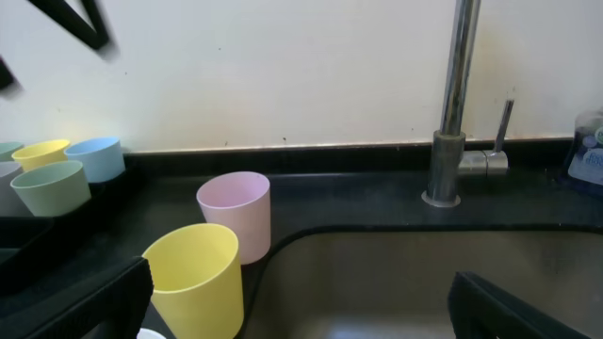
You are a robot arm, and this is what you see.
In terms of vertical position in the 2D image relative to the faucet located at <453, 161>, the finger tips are further down.
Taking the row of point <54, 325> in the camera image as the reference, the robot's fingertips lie above it.
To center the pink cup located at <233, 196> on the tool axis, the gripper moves 0.080 m to the left and 0.116 m down.
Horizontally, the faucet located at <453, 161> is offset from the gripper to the right.
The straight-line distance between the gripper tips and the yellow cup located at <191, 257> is 0.197 m.
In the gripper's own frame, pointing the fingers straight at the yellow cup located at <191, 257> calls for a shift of 0.097 m to the left and 0.118 m down.
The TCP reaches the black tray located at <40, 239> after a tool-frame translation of 0.297 m to the left, 0.157 m down and 0.190 m forward.
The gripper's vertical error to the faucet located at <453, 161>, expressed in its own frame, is 0.092 m down.
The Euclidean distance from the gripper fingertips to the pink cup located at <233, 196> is 0.262 m.
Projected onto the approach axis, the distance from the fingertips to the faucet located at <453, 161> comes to 0.267 m.
